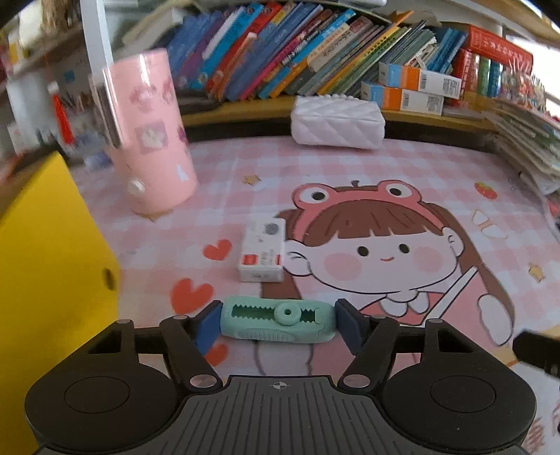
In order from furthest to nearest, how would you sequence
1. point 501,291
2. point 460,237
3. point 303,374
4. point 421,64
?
point 421,64 > point 460,237 > point 501,291 > point 303,374

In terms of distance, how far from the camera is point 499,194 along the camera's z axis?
258 mm

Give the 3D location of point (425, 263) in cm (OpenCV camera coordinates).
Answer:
(11.6, 1.7, 18.9)

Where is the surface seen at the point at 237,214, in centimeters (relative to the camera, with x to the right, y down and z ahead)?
(-4.2, -2.5, 24.4)

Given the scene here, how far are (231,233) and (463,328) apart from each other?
0.201 meters

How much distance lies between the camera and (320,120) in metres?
0.300

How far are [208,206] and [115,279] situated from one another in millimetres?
119

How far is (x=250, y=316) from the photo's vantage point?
0.148 m

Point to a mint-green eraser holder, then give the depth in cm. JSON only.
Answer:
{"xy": [276, 322], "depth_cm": 14.5}

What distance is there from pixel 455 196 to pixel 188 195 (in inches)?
12.01

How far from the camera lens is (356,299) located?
17.1 cm

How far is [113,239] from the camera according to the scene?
0.758ft

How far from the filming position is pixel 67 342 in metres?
0.094

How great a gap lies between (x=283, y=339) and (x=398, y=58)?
0.475 metres

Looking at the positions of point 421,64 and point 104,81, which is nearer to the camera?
point 104,81

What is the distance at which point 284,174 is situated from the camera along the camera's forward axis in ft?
0.962

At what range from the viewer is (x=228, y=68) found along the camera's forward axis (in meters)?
0.376

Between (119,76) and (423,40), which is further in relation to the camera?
(423,40)

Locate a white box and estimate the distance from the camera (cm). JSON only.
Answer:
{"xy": [262, 250], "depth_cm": 18.8}

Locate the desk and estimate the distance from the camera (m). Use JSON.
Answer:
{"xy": [385, 168], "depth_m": 0.298}
